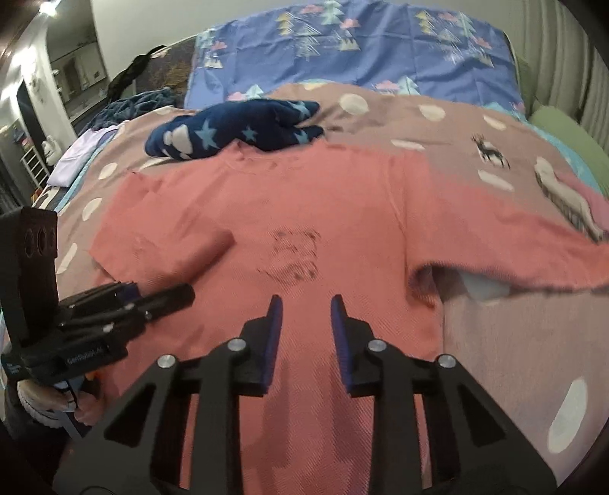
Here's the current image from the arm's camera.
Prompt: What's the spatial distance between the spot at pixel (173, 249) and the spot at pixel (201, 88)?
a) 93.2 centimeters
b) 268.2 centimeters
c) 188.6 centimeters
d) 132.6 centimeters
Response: a

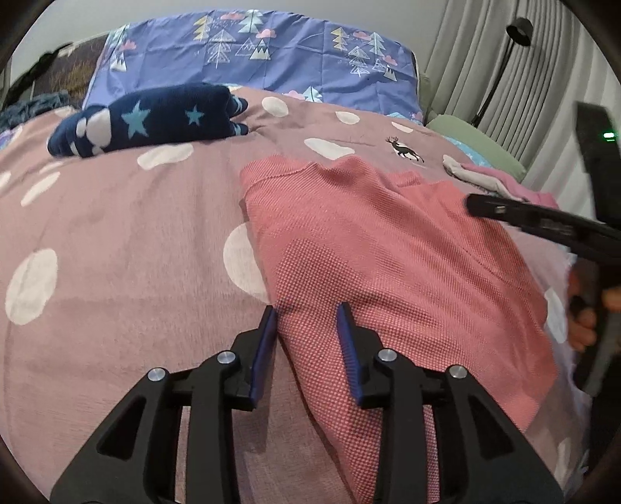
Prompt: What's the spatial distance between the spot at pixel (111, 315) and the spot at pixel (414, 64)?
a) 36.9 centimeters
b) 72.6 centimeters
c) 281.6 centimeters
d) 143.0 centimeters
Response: d

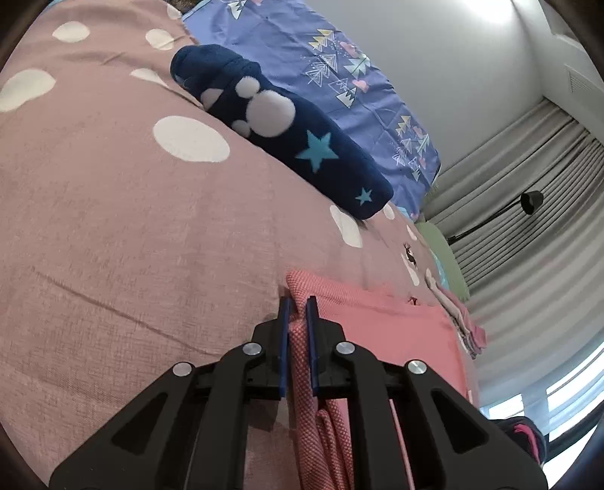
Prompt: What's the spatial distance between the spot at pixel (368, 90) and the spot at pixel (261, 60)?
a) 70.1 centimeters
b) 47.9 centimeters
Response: b

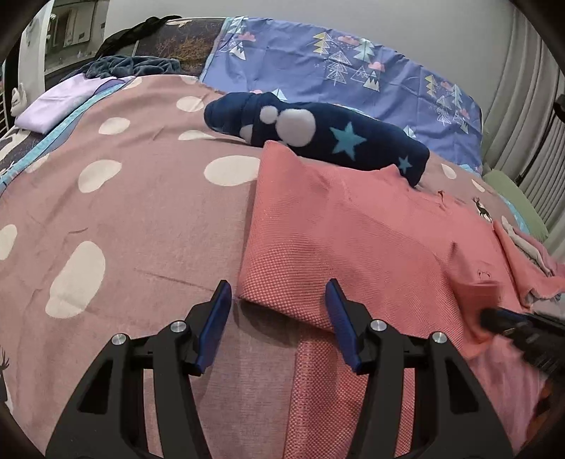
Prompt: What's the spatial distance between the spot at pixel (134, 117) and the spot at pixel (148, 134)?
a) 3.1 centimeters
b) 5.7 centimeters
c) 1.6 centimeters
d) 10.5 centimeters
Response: d

